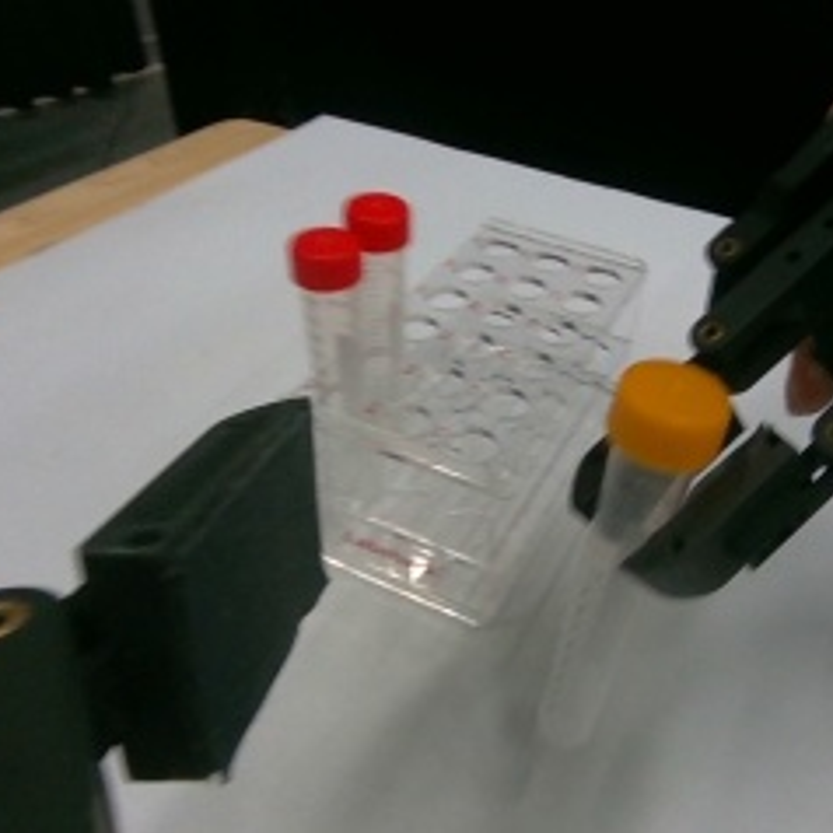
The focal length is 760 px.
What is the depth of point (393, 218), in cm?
23.1
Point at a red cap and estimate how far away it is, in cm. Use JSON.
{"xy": [327, 246], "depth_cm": 21.5}
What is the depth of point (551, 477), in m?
0.330
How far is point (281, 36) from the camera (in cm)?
128.6
